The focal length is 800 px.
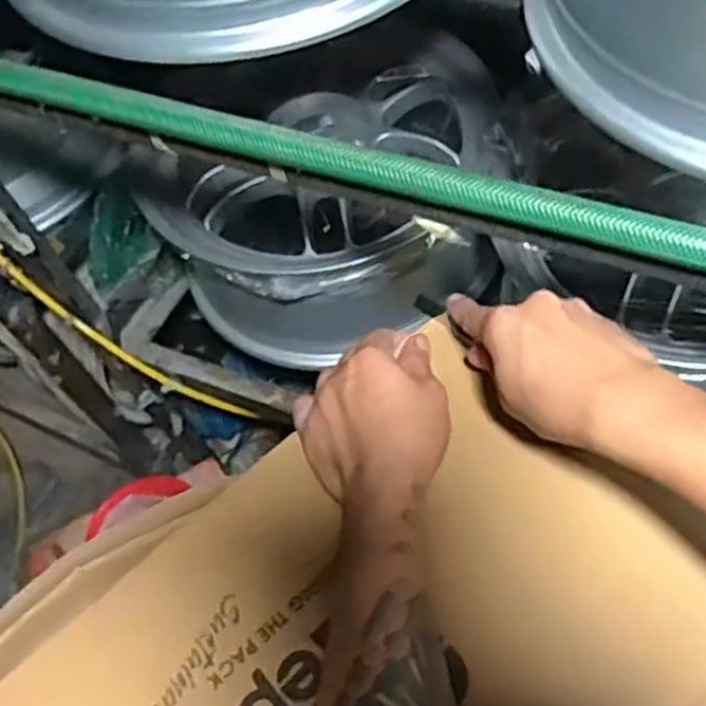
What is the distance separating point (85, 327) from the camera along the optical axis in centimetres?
110.8

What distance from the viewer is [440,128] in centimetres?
106.5

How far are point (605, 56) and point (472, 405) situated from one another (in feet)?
0.81

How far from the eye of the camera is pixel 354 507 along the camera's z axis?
46.7 cm

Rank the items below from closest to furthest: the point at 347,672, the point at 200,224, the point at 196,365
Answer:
the point at 347,672
the point at 200,224
the point at 196,365

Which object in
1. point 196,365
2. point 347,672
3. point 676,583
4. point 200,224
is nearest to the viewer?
point 347,672

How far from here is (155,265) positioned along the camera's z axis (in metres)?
1.21

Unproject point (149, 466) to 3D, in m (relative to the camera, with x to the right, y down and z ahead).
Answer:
(-0.387, 0.220, 1.628)

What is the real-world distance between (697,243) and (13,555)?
1.81 metres

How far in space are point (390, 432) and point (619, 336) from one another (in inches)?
5.60

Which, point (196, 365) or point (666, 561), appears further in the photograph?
point (196, 365)

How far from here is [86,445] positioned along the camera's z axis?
6.074 feet

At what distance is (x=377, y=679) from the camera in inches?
15.13

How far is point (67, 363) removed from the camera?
4.574ft

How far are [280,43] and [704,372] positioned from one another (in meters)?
0.51

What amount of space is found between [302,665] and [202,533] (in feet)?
0.33

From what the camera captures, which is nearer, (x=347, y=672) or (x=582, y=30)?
(x=347, y=672)

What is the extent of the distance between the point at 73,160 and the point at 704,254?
41.28 inches

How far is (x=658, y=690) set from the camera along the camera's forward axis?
0.43 m

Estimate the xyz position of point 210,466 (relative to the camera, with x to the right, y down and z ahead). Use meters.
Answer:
(-0.242, 0.198, 1.452)

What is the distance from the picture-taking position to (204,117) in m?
0.59

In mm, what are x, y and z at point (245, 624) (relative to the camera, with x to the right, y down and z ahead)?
(-61, 160, 487)

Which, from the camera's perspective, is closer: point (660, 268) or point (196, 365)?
point (660, 268)
